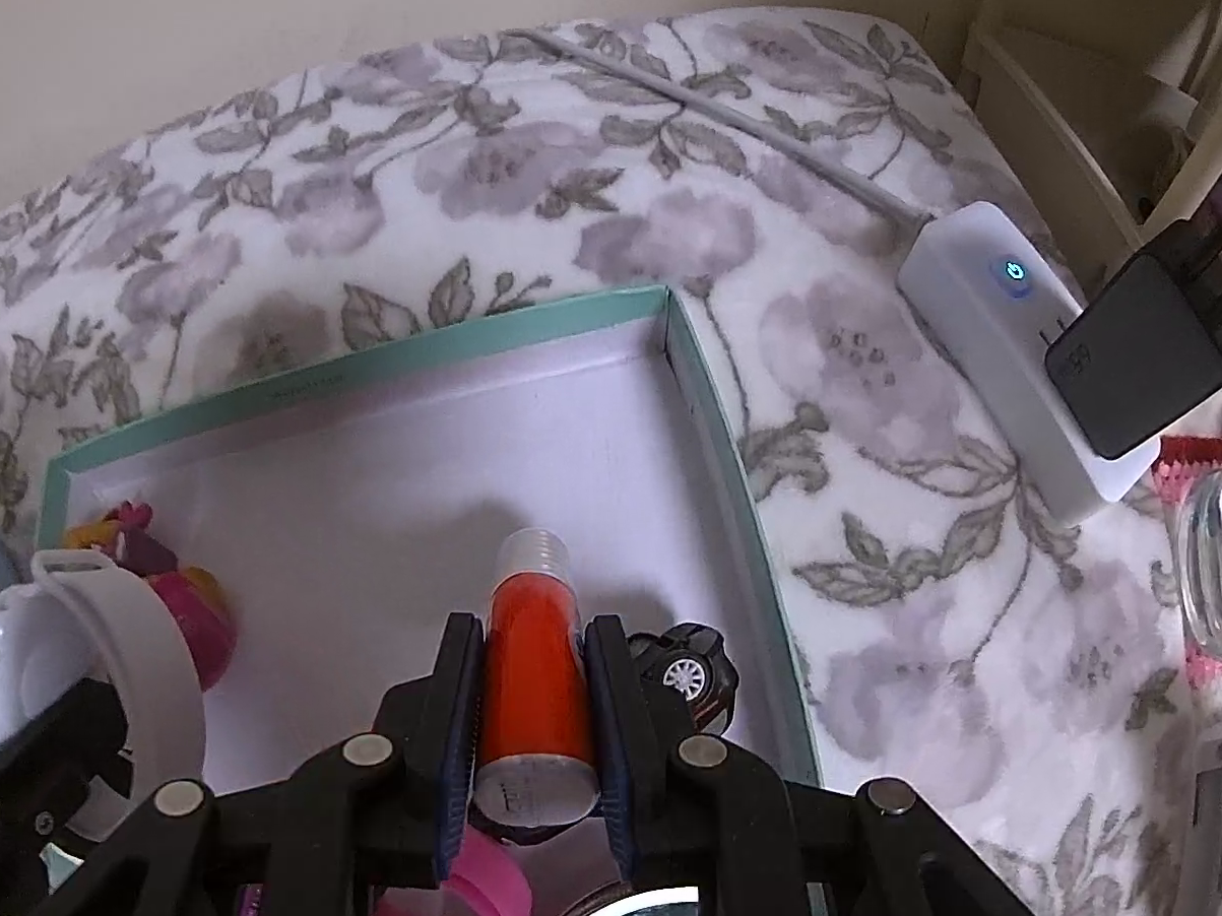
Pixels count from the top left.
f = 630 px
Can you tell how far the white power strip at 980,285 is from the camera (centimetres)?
16.1 cm
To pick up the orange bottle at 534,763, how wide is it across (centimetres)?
1.7 cm
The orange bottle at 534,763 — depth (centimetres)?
8.8 cm
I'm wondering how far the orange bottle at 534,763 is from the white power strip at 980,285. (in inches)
7.8 in
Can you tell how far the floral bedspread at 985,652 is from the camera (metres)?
0.146 m
